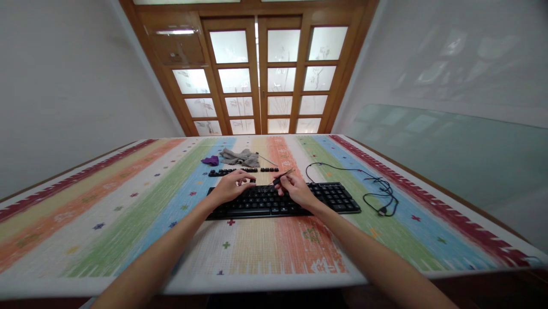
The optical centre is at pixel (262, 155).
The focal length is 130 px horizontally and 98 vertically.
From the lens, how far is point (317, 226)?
33.3 centimetres

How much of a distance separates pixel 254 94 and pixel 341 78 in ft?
4.045

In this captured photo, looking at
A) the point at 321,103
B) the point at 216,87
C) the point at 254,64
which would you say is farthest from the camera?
the point at 321,103

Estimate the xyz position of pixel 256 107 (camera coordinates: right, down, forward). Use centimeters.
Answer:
(-9.6, -100.5, 210.2)

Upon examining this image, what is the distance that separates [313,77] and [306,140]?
1656mm

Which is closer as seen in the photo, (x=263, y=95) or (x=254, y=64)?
(x=254, y=64)

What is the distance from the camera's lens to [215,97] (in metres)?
1.961

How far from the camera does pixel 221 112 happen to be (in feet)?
7.006

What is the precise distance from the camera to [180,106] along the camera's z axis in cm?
198.3

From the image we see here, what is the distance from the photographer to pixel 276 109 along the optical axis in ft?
6.959

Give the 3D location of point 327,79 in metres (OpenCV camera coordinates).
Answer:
(0.902, -1.376, 1.836)

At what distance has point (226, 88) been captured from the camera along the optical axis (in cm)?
189.3

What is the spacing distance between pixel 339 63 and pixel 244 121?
1.609 metres

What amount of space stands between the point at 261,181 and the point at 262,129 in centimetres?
207.5

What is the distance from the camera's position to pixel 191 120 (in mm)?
2196

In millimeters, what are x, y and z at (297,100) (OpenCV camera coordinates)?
(522, -1077, 1989)

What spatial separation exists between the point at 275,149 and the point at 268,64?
177.0 centimetres

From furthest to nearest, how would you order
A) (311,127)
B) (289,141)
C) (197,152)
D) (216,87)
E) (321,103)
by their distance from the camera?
(311,127)
(321,103)
(216,87)
(289,141)
(197,152)

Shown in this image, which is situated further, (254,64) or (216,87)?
(216,87)

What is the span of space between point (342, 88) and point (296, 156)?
6.678 feet

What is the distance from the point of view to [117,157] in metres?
0.718

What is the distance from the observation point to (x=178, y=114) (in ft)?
6.869

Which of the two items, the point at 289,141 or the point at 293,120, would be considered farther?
the point at 293,120
